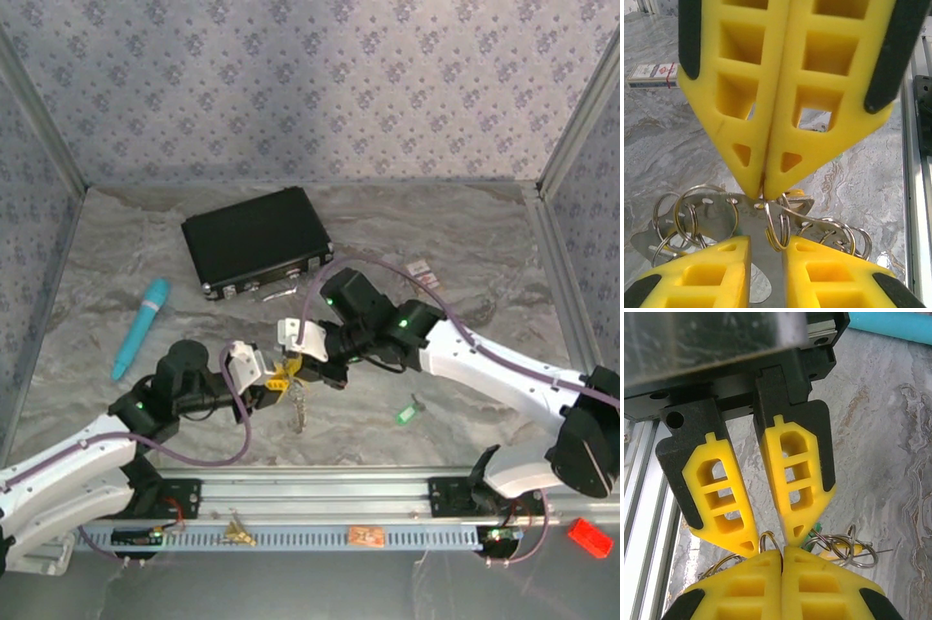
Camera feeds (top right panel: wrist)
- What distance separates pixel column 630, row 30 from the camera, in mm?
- 587 mm
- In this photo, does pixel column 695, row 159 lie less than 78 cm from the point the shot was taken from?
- Yes
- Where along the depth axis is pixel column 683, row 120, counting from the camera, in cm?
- 36.5 cm
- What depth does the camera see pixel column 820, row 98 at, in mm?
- 62 mm
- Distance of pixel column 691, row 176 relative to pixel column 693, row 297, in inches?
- 9.9 in
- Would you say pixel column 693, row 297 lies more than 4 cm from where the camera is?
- Yes
